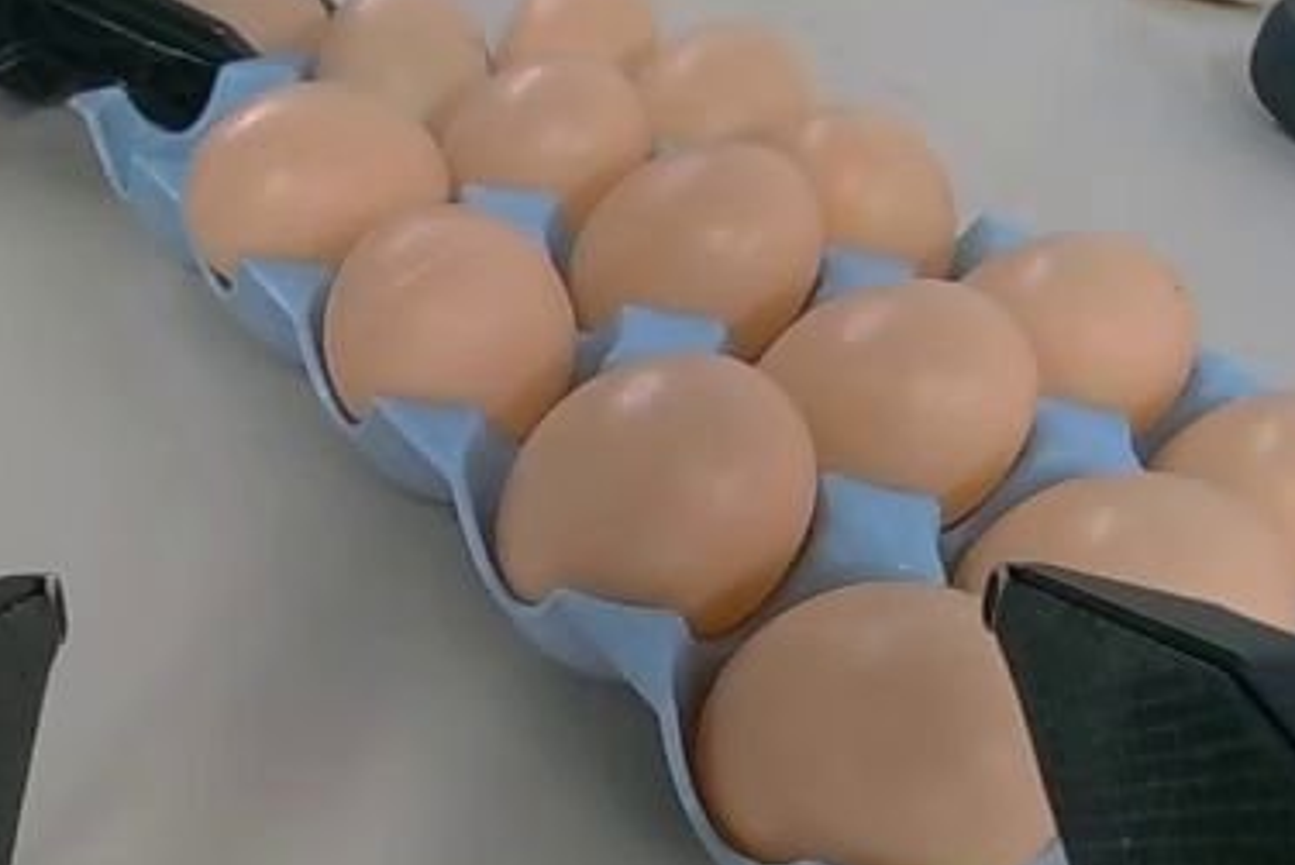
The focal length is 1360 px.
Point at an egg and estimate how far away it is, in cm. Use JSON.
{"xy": [659, 491], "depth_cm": 18.5}
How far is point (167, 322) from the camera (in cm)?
27.5
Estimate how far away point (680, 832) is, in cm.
18.5
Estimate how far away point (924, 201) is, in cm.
26.2
